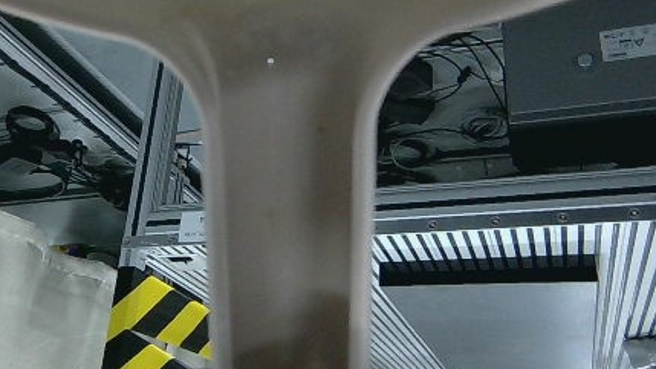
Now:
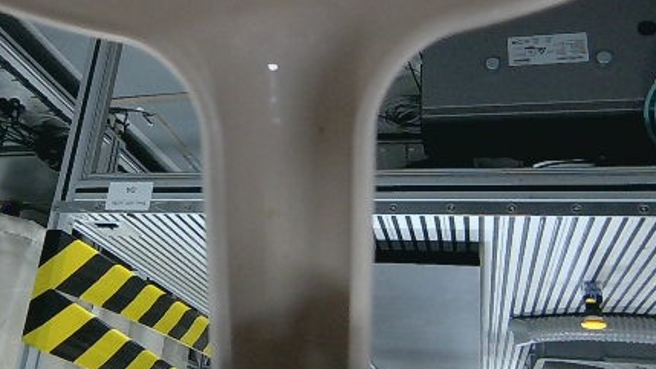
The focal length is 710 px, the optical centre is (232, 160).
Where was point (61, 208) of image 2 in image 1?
[133, 244]
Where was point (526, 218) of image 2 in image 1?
[652, 223]
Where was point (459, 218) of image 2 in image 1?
[573, 228]
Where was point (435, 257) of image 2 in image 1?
[542, 275]
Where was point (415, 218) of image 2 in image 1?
[521, 231]
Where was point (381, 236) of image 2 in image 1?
[480, 254]
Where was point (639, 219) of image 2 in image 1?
out of view
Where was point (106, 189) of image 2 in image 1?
[178, 220]
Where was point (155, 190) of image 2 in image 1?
hidden
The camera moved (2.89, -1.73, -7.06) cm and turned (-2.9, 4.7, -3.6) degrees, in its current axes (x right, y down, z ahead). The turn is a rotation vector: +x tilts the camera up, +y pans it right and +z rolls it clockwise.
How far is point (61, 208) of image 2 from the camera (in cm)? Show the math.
Same point in image 1: (133, 244)
Lens distortion: small
Corrected for the turn = (133, 244) rotated by (2.9, -4.7, 3.6) degrees = (69, 200)
Disparity in x = 69 − 61 = 8 px, too small to triangulate
Depth ≈ 117.6 cm
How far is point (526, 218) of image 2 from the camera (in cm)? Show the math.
Same point in image 1: (652, 223)
Lens distortion: small
Corrected for the turn = (652, 223) rotated by (2.9, -4.7, 3.6) degrees = (572, 208)
Disparity in x = 572 − 526 = 46 px
Pixels from centre = 572 − 232 = 340 px
Depth = (focal length × move right − pixels from centre × move ahead) / disparity = (710 × 2.89 − 340 × (-7.06)) / 46 = (2051.9 − (-2400.4)) / 46 = 4452.3 / 46 = 96.8 cm
